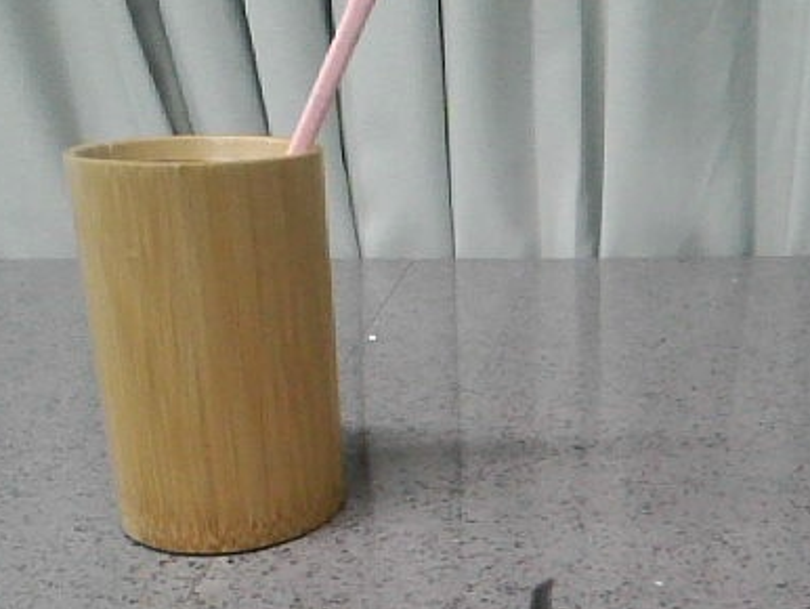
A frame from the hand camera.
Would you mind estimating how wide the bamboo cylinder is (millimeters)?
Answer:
76 mm
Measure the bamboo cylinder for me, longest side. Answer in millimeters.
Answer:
149 mm
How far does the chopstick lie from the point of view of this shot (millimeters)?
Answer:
329 mm
